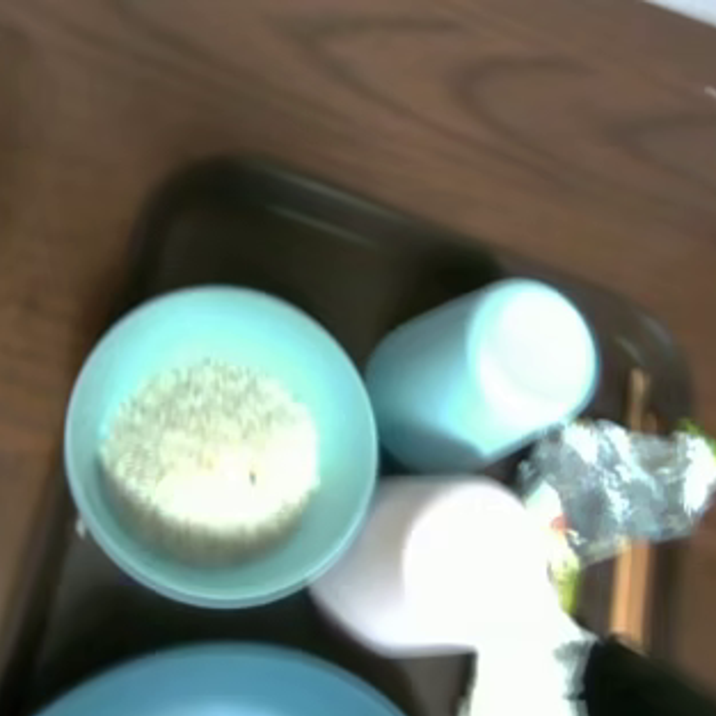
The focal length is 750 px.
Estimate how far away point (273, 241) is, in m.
0.36
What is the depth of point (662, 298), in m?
0.42
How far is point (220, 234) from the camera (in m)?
0.35
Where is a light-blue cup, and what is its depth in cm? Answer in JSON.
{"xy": [211, 321], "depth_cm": 30.1}
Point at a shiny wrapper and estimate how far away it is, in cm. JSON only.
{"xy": [634, 481], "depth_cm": 34.5}
